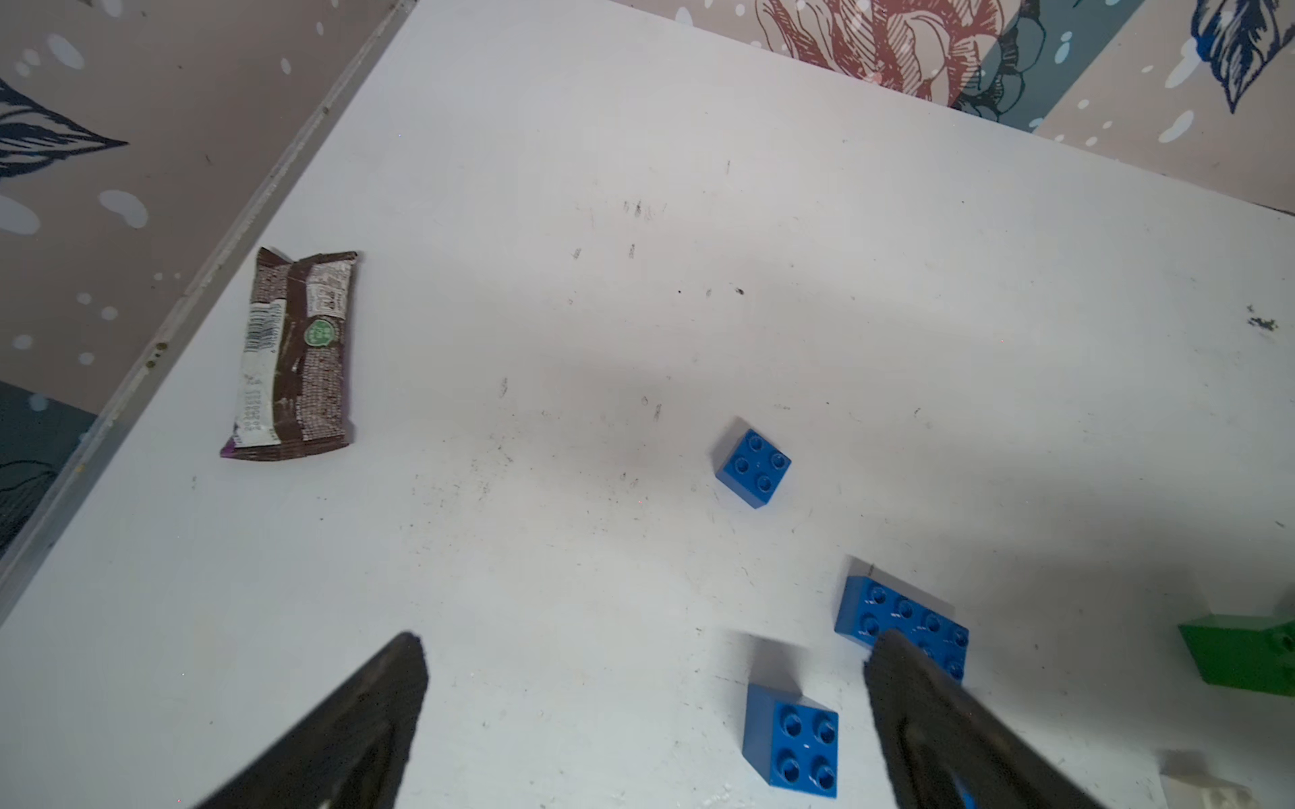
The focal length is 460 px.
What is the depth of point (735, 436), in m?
0.296
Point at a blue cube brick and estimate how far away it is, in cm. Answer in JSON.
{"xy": [874, 608], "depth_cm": 25.1}
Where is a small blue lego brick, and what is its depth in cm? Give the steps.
Location: (753, 470)
Edges: (737, 493), (773, 445)
Size in pixels = sqrt((773 - 737)**2 + (493 - 445)**2) = 60 px
Actual size ~ 3.5 cm
Depth = focal length * actual size / size in pixels = 460 * 3.5 / 60 = 26.8 cm
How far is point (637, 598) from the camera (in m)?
0.256
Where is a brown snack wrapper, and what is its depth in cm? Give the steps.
Location: (290, 423)
Edges: (284, 459), (294, 262)
Size in pixels = sqrt((294 - 284)**2 + (459 - 262)**2) = 197 px
Actual size ~ 11.5 cm
Depth = focal length * actual size / size in pixels = 460 * 11.5 / 197 = 26.9 cm
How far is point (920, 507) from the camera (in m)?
0.294
